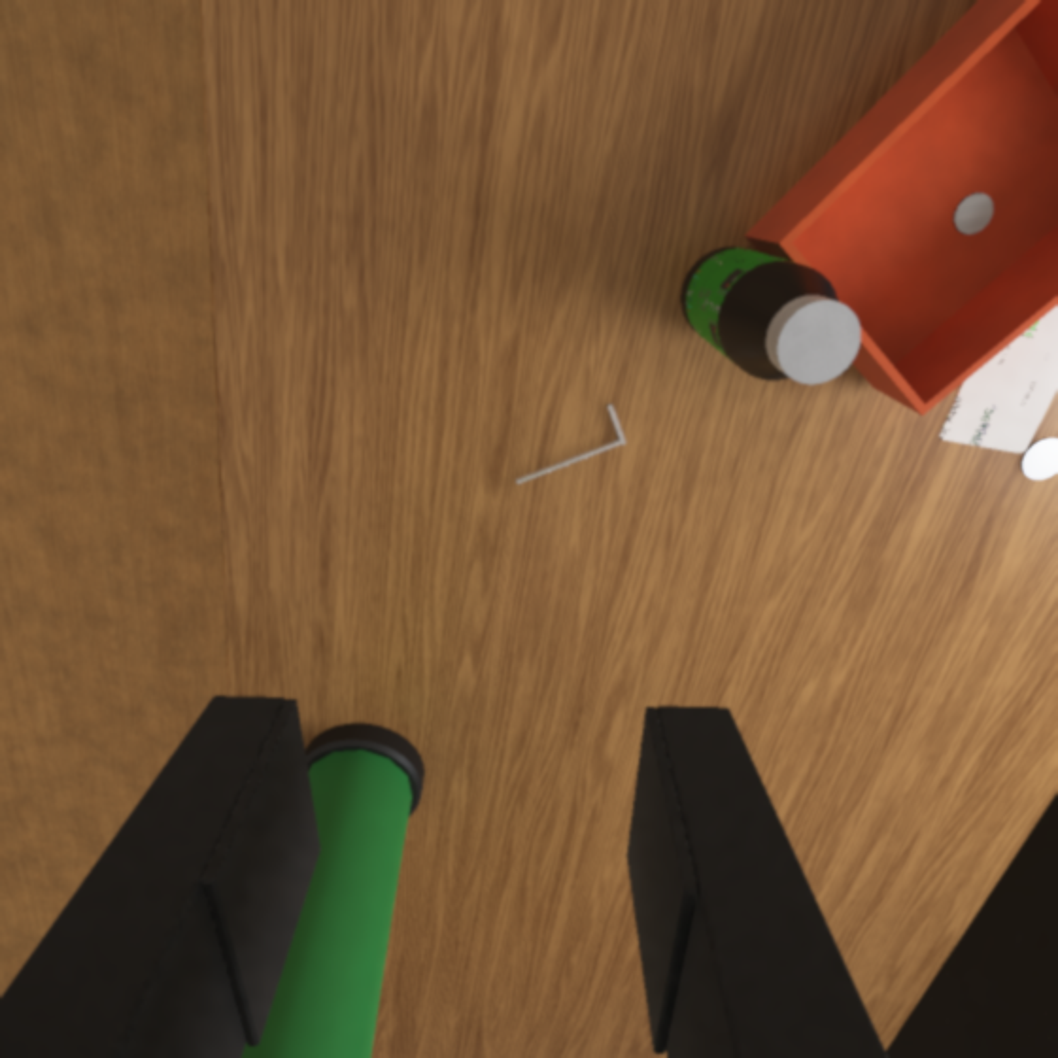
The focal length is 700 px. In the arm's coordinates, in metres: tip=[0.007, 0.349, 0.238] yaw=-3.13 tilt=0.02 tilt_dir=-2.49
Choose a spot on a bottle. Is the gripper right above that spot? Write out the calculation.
Bottle: pixel (769, 316)
Spot straight below the gripper: (509, 312)
Gap right in the image ≈ 0.100 m
Gap up in the image ≈ 0.017 m
Image right, in the arm's axes = (cos(yaw), sin(yaw)) = (cos(-3.13), sin(-3.13)) = (-1.000, -0.012)
Image up, in the arm's axes = (-sin(yaw), cos(yaw)) = (0.012, -1.000)
Move = gap right * image right + gap up * image up = 0.100 * (-1.000, -0.012) + 0.017 * (0.012, -1.000) = (-0.100, -0.018) m
Target = tip + move = (0.007, 0.349) + (-0.100, -0.018) = (-0.093, 0.331) m
Length of the move = sqrt((-0.100)^2 + (-0.018)^2) = 0.102 m
Lined up (within 0.02 m)? 0.102 >= 0.02, so no
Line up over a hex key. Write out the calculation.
Hex key: pixel (584, 454)
Spot straight below the gripper: (509, 312)
Gap right in the image ≈ 0.044 m
Gap up in the image ≈ -0.079 m
Image right, in the arm's axes = (cos(yaw), sin(yaw)) = (cos(-3.13), sin(-3.13)) = (-1.000, -0.012)
Image up, in the arm's axes = (-sin(yaw), cos(yaw)) = (0.012, -1.000)
Move = gap right * image right + gap up * image up = 0.044 * (-1.000, -0.012) + (-0.079) * (0.012, -1.000) = (-0.045, 0.078) m
Target = tip + move = (0.007, 0.349) + (-0.045, 0.078) = (-0.038, 0.427) m
Length of the move = sqrt((-0.045)^2 + 0.078^2) = 0.090 m
Lined up before moving (within 0.02 m)? 0.090 >= 0.02, so no
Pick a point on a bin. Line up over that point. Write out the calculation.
Bin: pixel (915, 195)
Spot straight below the gripper: (509, 312)
Gap right in the image ≈ 0.201 m
Gap up in the image ≈ 0.060 m
Image right, in the arm's axes = (cos(yaw), sin(yaw)) = (cos(-3.13), sin(-3.13)) = (-1.000, -0.012)
Image up, in the arm's axes = (-sin(yaw), cos(yaw)) = (0.012, -1.000)
Move = gap right * image right + gap up * image up = 0.201 * (-1.000, -0.012) + 0.060 * (0.012, -1.000) = (-0.200, -0.062) m
Target = tip + move = (0.007, 0.349) + (-0.200, -0.062) = (-0.193, 0.287) m
Length of the move = sqrt((-0.200)^2 + (-0.062)^2) = 0.209 m
Lined up before moving (within 0.02 m)? 0.209 >= 0.02, so no
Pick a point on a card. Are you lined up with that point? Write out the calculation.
Card: pixel (1007, 392)
Spot straight below the gripper: (509, 312)
Gap right in the image ≈ 0.281 m
Gap up in the image ≈ -0.038 m
Image right, in the arm's axes = (cos(yaw), sin(yaw)) = (cos(-3.13), sin(-3.13)) = (-1.000, -0.012)
Image up, in the arm's axes = (-sin(yaw), cos(yaw)) = (0.012, -1.000)
Move = gap right * image right + gap up * image up = 0.281 * (-1.000, -0.012) + (-0.038) * (0.012, -1.000) = (-0.281, 0.035) m
Target = tip + move = (0.007, 0.349) + (-0.281, 0.035) = (-0.274, 0.384) m
Length of the move = sqrt((-0.281)^2 + 0.035^2) = 0.283 m
Lined up (within 0.02 m)? 0.283 >= 0.02, so no
